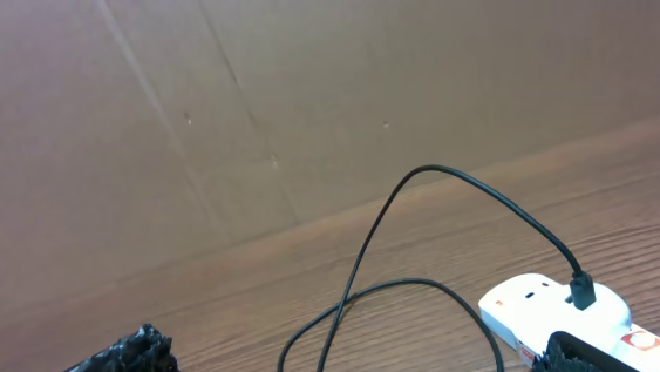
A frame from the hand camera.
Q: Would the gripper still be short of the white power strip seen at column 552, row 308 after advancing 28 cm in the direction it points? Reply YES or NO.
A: NO
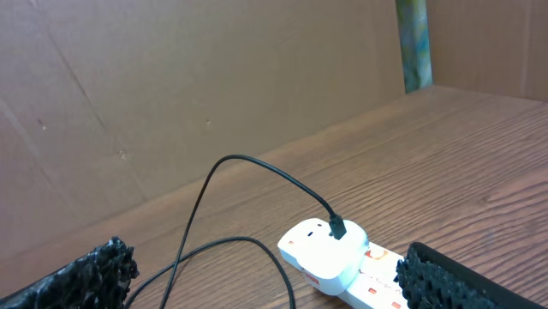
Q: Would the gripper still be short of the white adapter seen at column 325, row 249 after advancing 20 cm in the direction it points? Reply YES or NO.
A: NO
